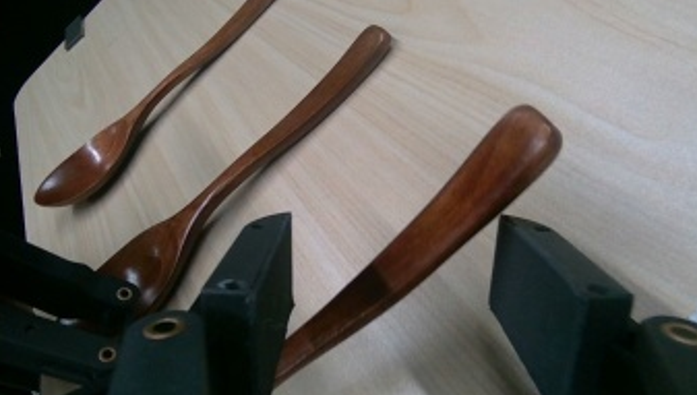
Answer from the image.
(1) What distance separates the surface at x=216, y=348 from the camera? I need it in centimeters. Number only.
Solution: 6.9
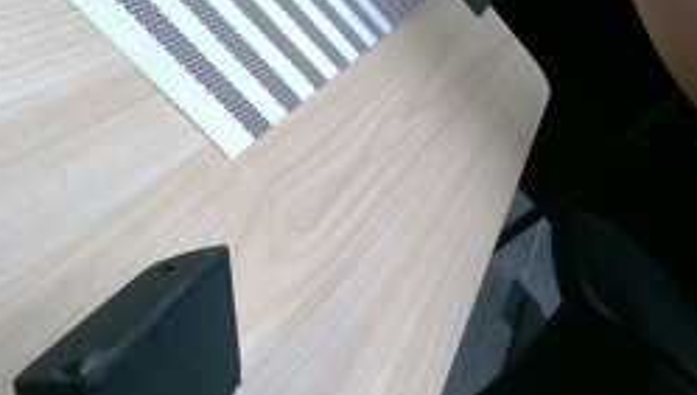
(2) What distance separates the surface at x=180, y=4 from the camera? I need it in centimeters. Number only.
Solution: 21.0
